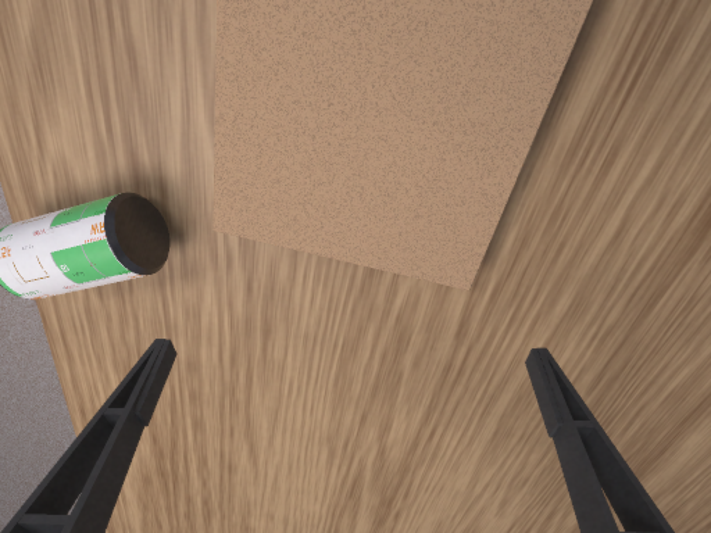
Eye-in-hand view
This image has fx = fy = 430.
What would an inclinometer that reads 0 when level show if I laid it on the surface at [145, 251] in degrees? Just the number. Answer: 90
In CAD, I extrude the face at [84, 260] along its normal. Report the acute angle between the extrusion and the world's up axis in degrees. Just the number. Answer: 2
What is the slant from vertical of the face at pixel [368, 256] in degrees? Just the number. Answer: 90
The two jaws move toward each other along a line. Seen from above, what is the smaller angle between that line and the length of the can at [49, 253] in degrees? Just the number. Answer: 17
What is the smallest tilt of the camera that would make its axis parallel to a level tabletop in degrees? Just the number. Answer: 57
